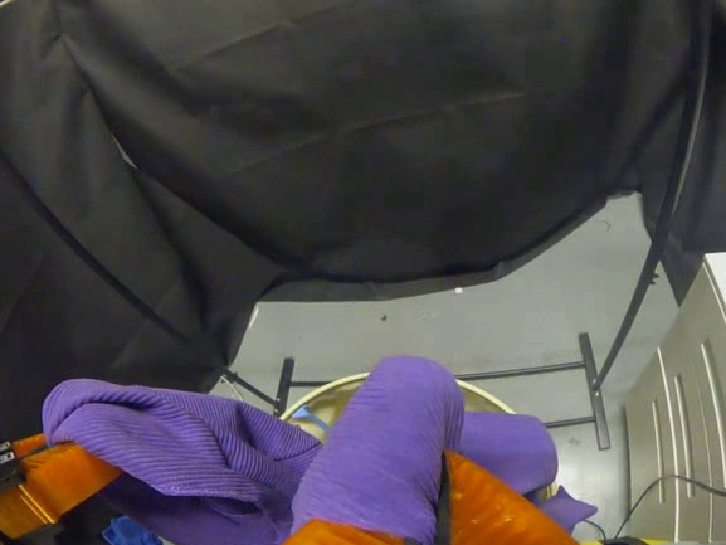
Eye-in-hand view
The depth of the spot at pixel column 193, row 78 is 871 millimetres.
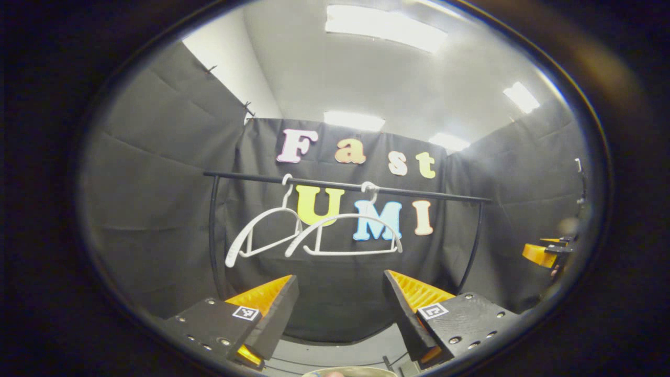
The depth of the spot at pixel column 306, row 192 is 1139 millimetres.
